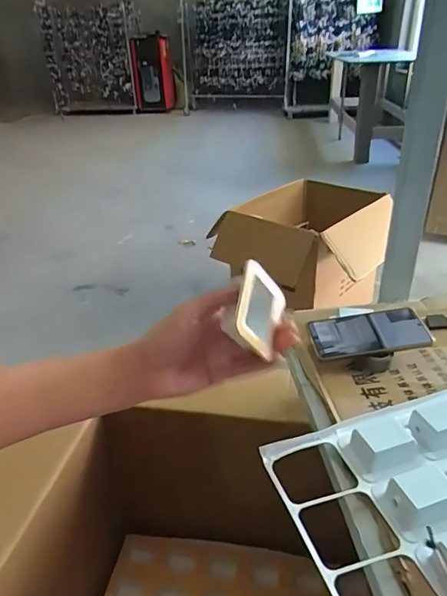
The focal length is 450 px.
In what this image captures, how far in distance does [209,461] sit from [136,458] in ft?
0.448

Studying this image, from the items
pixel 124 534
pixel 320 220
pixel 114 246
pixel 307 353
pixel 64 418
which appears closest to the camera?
pixel 64 418

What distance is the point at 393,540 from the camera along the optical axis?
0.420 meters

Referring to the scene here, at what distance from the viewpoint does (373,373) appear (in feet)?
2.039

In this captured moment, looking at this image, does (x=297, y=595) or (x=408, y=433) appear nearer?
(x=408, y=433)

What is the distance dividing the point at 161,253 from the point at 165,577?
5.918 feet

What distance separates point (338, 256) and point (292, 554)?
85.5cm

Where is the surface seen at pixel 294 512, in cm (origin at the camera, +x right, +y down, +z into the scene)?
(7.0, 21.3, 44.7)

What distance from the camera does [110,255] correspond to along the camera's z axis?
245.7 cm

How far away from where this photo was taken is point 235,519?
92.5 centimetres

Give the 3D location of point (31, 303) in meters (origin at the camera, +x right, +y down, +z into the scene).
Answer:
(-0.920, 0.028, 2.164)

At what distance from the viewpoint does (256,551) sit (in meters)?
0.906

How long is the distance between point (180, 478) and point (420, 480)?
20.74 inches

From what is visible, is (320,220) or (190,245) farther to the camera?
(190,245)

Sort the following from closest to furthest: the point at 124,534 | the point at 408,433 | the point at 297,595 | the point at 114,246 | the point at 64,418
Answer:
the point at 64,418
the point at 408,433
the point at 297,595
the point at 124,534
the point at 114,246

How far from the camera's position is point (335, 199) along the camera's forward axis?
1912 mm

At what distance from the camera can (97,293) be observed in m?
2.184

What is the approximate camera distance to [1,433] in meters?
0.377

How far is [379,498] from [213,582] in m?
0.557

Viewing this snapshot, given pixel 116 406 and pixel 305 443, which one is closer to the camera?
pixel 116 406

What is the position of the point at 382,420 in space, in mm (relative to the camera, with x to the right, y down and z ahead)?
(189, 145, 533)

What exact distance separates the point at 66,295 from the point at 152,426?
1.484 meters

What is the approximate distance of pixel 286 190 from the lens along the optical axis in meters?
1.871
